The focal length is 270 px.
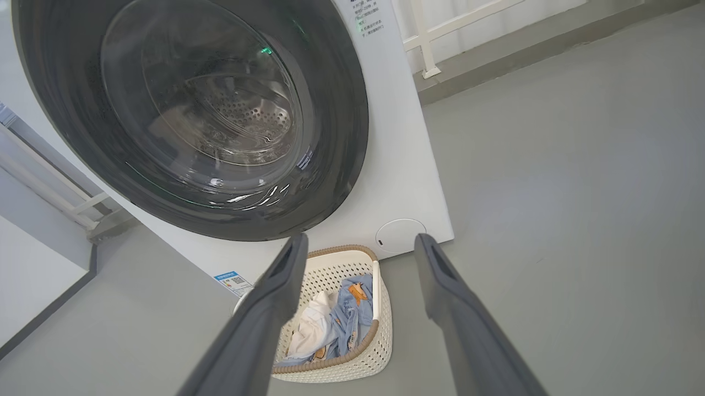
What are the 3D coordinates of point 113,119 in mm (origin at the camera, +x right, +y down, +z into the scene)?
(-358, -118, 407)

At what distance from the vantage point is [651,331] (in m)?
0.352

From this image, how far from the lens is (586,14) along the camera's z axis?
3.307 feet

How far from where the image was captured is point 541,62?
3.324 ft

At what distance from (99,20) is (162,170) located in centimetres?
22.4

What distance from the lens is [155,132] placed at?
449 mm

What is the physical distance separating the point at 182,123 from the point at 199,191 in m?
0.117

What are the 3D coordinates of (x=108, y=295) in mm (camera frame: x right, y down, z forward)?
(-966, 395, 1067)

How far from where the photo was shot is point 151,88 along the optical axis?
41.0 centimetres

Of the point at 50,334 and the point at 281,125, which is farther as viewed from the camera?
the point at 50,334

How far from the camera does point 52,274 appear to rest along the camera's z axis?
1.229 metres

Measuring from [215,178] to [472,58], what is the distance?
1.121 metres

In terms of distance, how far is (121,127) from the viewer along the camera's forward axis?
1.369 feet

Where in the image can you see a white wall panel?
(33,275)

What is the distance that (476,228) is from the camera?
0.598 meters

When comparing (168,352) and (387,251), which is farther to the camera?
(168,352)

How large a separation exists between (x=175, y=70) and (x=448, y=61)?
1.142 metres

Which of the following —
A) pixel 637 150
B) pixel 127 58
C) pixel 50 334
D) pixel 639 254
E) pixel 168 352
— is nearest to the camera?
pixel 127 58
